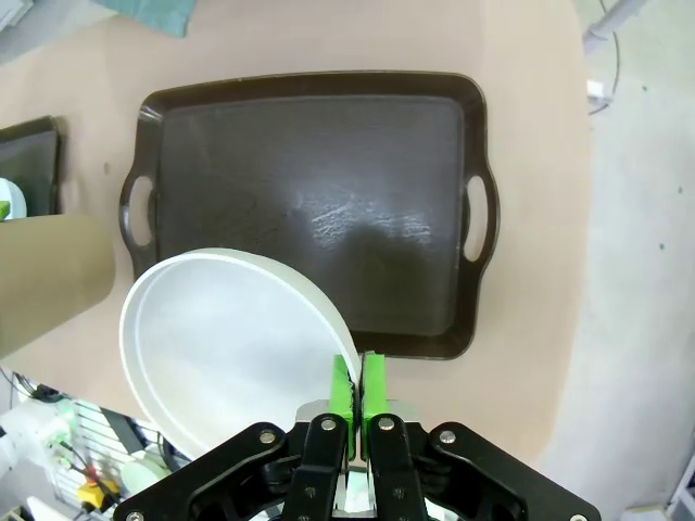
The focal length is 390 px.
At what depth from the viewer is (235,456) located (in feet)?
0.307

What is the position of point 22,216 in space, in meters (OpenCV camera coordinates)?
(-0.492, -0.078, 0.447)

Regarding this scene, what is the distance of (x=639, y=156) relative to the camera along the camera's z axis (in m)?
1.140

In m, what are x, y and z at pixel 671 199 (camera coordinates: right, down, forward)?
(1.244, -0.266, 1.138)

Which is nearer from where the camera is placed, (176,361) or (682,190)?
(176,361)

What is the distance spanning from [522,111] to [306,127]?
0.760 feet

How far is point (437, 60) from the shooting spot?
372mm

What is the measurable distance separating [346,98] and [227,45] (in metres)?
0.166

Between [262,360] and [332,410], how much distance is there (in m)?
0.067

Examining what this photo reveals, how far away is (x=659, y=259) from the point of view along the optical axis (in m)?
1.181

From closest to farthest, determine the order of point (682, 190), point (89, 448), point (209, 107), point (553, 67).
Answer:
point (553, 67), point (209, 107), point (89, 448), point (682, 190)

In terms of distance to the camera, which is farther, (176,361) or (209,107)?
(209,107)

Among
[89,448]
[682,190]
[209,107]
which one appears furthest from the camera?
[682,190]

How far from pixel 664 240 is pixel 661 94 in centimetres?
57.6

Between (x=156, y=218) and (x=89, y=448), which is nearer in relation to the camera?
(x=156, y=218)

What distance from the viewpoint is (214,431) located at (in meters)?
0.180

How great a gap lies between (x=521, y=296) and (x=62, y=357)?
66.8 cm

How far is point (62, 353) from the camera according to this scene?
1.666ft

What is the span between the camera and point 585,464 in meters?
1.340

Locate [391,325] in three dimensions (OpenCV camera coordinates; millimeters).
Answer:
(46, 61, 418)

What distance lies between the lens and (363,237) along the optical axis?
40.8 cm

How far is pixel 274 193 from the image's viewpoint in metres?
0.416

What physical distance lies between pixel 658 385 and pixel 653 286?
0.451 metres
